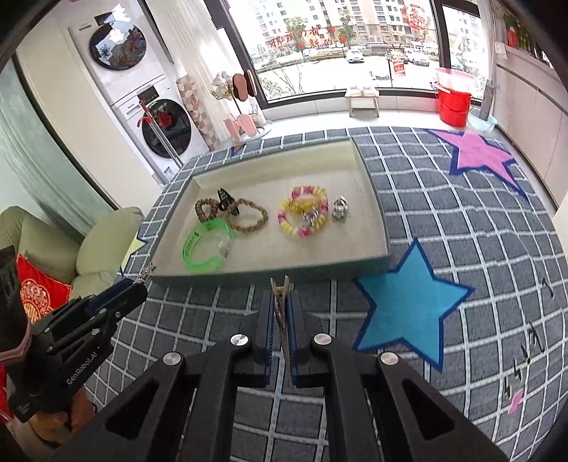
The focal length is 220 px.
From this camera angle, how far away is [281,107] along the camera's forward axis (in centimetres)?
174.3

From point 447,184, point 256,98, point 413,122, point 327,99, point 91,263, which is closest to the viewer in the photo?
point 447,184

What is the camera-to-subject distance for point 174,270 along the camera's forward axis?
11.09 inches

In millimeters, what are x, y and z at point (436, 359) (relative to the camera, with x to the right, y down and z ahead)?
(135, 99, 129)

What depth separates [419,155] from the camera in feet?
0.891

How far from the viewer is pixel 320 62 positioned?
1367 millimetres

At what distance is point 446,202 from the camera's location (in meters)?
0.211

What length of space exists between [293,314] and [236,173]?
0.304 metres

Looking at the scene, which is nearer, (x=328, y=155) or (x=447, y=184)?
(x=447, y=184)

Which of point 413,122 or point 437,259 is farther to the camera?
point 413,122

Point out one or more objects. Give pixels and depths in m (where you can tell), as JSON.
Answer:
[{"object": "grey checked tablecloth", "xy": [461, 220], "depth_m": 0.190}, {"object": "thin metal clip", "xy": [280, 302]}, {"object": "tray", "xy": [384, 245], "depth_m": 0.183}]

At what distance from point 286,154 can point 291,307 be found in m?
0.275

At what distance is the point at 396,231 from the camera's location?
0.215m

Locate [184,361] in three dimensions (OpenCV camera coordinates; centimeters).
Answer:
(-3.4, 4.3, 6.5)

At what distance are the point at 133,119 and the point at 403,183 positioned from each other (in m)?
1.543

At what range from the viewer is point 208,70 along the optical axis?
1.358 m

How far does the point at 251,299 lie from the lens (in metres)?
0.223

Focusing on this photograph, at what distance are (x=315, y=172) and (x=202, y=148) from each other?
1.737 meters
